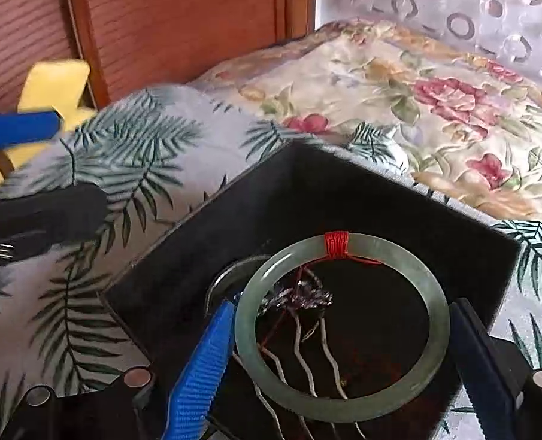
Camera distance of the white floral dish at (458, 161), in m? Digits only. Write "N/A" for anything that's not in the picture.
N/A
What's the range from the camera to the spot at (197, 155), in m? Digits only.
0.288
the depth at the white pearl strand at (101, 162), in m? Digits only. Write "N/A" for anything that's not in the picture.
N/A
Between the spot at (75, 211) and the black open box at (236, 227), what's the distance, in m? Digits only. Write "N/A" for anything that's not in the picture.
0.090
